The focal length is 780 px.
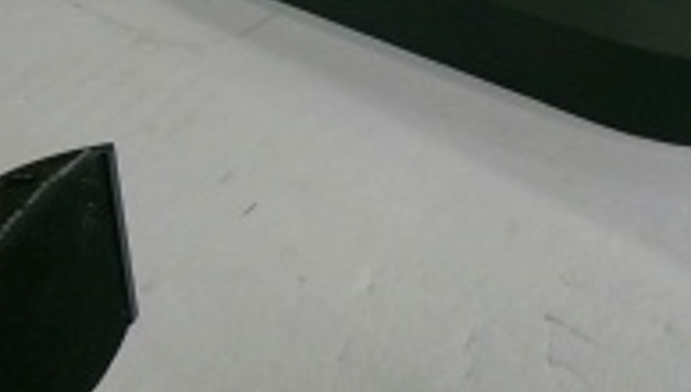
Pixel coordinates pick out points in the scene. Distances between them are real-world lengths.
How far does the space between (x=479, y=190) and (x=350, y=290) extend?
0.145ft

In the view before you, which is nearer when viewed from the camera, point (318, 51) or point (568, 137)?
point (568, 137)

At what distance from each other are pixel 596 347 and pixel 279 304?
74mm

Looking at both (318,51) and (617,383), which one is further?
(318,51)

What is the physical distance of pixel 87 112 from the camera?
0.813 ft

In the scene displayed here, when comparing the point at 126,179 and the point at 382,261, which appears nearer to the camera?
the point at 382,261

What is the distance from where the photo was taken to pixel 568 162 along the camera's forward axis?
20.5 cm

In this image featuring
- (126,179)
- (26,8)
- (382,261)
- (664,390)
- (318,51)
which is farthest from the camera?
(26,8)

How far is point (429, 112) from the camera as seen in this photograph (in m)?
0.225

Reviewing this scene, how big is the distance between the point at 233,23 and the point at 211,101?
0.133 ft

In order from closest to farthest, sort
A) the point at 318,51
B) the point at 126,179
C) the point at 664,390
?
the point at 664,390 < the point at 126,179 < the point at 318,51

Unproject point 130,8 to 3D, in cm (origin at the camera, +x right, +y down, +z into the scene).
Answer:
(-7.8, -6.8, 28.5)

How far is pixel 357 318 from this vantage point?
0.183 metres

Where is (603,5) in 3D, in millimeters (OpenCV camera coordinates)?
(86, -63, 247)

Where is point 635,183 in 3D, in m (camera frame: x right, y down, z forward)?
(0.076, -0.003, 0.197)

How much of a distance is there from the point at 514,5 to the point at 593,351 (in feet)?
0.427

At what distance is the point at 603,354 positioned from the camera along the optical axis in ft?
0.548

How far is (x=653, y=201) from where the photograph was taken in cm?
19.2

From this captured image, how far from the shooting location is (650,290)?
0.576 ft

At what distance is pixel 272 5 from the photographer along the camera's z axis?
0.896ft

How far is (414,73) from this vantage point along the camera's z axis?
9.39 inches

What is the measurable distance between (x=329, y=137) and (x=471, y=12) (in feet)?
0.178
